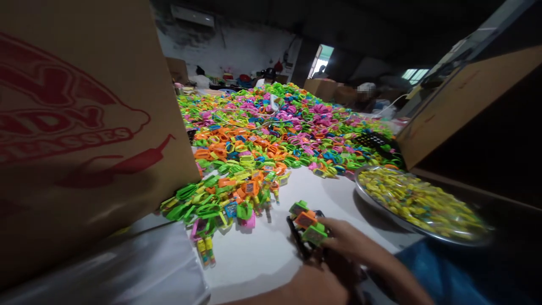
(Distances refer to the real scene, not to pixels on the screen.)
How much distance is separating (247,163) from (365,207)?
48.6cm

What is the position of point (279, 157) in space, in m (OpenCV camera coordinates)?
(0.066, 0.028, 0.676)

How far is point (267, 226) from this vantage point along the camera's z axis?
372 millimetres

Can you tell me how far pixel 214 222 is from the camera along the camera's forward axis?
35.9cm

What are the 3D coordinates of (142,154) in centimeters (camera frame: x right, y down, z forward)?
(-24.9, 0.3, 26.7)

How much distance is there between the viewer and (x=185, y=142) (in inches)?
12.93

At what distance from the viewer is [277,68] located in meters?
5.84

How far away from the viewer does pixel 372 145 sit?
83.4cm

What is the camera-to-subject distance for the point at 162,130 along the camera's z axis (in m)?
0.27

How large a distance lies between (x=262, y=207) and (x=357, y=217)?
31.7cm

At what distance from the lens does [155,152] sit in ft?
0.93

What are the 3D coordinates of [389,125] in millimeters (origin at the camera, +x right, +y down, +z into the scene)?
(1067, -322, 1152)

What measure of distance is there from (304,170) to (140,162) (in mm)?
581

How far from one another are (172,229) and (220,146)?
419mm

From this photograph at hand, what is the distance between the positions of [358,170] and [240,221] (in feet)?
1.71

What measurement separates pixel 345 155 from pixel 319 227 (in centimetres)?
57.0

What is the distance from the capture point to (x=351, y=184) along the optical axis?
1.922 feet

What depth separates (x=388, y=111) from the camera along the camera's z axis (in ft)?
9.12
